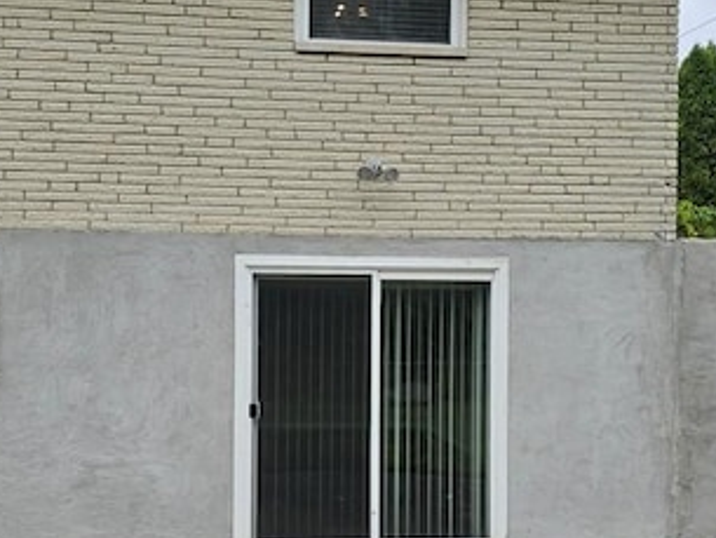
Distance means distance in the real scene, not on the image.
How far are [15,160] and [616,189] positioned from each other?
442 centimetres

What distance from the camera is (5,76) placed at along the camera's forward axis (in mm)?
6533

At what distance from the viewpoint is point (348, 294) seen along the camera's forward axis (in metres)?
6.67

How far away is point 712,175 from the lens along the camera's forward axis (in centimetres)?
1818

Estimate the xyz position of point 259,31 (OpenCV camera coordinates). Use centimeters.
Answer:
(-71, -171, 674)

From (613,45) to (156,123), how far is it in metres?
3.49

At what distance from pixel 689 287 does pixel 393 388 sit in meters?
2.41

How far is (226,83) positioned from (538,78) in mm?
2332

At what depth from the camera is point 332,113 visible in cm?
675

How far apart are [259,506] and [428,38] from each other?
372 cm

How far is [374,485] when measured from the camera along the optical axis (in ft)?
21.4

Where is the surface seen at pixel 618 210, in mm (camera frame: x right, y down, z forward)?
(1997, -440, 6895)

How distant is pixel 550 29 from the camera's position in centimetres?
695

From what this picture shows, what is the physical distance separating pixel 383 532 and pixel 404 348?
4.51 feet

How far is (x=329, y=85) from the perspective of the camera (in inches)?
266

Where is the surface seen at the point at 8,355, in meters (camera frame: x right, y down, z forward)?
(-2.45, 0.62, 6.32)

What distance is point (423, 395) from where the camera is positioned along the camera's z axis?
667cm

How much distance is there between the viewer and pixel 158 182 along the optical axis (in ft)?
21.5
